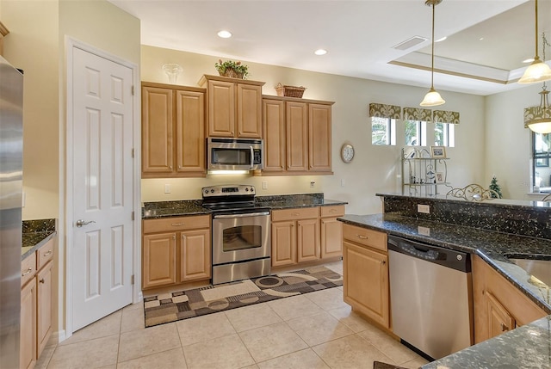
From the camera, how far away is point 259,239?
3.79 m

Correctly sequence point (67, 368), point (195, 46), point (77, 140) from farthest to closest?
point (195, 46)
point (77, 140)
point (67, 368)

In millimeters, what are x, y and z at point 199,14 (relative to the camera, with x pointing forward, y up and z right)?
(3014, 1743, -779)

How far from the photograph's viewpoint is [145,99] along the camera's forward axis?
11.1 ft

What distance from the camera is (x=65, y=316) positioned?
2412mm

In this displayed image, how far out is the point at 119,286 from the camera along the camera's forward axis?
2.91m

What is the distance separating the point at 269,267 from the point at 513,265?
280cm

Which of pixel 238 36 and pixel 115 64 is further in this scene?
pixel 238 36

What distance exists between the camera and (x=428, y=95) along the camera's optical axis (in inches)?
119

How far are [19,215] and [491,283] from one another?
7.35 feet

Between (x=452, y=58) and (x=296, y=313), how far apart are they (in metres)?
4.81

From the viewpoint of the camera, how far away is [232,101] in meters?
3.80

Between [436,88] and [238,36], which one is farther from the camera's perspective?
[436,88]

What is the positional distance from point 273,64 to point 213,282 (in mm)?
3227

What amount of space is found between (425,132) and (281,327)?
4.93 m

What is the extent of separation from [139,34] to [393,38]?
2903mm

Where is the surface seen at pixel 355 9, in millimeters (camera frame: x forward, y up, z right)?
(2967, 1759, 802)

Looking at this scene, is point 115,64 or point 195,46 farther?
point 195,46

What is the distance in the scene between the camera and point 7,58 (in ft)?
7.19

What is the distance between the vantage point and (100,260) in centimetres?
271

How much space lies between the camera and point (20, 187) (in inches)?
45.3

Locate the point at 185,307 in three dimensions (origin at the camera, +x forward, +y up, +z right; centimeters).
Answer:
(299, -125, -91)

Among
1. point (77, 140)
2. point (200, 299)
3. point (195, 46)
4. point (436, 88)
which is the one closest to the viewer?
point (77, 140)
